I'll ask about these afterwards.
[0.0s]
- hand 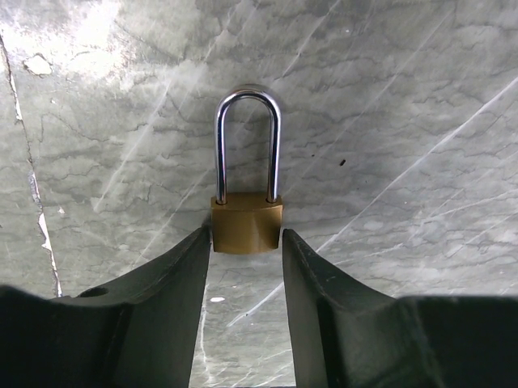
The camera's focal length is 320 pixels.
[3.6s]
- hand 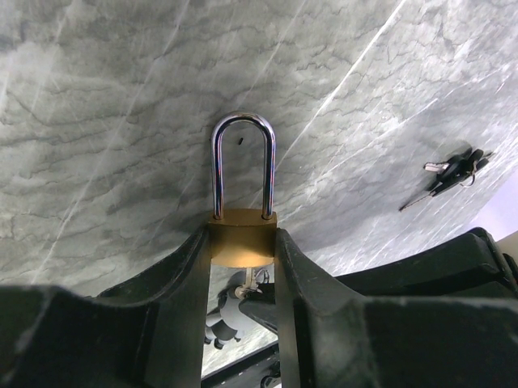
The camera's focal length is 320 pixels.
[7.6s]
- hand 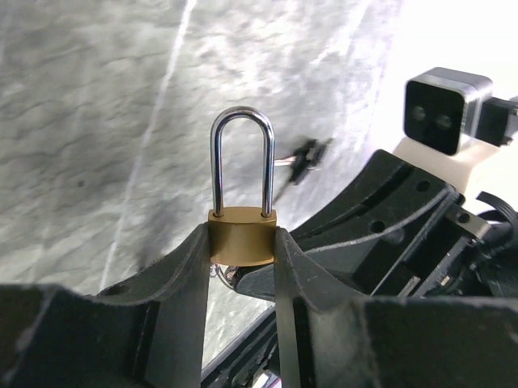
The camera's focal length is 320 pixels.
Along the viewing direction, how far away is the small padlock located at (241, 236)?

0.134 m

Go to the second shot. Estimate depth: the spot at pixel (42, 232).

0.106 m

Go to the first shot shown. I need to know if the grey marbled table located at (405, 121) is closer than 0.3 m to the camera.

yes

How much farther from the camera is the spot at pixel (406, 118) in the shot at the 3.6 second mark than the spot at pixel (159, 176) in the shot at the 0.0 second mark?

0.058 m

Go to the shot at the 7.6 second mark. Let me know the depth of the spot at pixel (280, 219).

0.364 m

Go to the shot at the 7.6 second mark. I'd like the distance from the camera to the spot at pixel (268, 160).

0.121 m

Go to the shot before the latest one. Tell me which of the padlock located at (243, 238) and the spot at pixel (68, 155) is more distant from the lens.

the padlock located at (243, 238)

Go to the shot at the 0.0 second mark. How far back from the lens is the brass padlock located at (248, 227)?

0.137 m

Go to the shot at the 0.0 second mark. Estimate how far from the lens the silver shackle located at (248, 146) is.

0.124 m

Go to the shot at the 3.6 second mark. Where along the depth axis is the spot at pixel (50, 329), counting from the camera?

0.032 m

